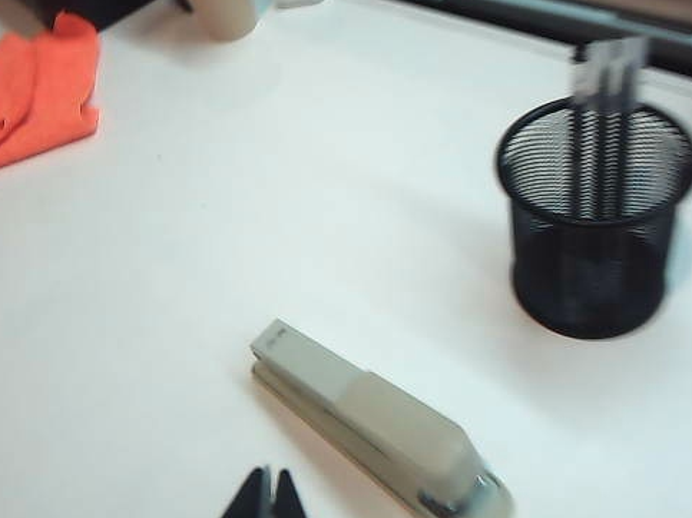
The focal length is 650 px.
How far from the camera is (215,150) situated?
0.548m

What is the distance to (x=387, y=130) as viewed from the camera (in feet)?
1.674

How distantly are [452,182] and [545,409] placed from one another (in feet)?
0.585

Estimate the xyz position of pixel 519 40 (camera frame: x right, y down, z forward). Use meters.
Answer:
(0.145, -0.183, 0.544)

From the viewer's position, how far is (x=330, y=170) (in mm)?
496

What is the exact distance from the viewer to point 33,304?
1.577 ft

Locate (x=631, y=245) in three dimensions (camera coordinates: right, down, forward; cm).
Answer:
(12.9, -0.6, 29.9)

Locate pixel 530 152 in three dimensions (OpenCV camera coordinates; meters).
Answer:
(0.095, -0.055, 0.336)

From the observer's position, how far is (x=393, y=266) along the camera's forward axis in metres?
0.422

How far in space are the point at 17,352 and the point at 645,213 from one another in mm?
403

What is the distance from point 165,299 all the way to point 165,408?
0.085 metres

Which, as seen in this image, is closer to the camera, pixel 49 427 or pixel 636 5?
pixel 49 427

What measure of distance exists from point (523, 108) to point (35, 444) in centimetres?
40.5

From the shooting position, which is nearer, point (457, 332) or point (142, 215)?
point (457, 332)

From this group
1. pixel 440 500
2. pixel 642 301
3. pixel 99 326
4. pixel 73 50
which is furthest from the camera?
pixel 73 50

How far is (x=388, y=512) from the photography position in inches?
12.80

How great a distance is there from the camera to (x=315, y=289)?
425 mm

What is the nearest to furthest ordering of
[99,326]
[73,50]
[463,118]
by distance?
[99,326], [463,118], [73,50]

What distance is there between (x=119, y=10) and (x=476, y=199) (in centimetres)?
52.3

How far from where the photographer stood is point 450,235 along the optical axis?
16.82 inches

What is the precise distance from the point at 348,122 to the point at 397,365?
23.2 cm

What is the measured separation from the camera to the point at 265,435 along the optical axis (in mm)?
367

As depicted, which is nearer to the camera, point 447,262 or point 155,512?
point 155,512
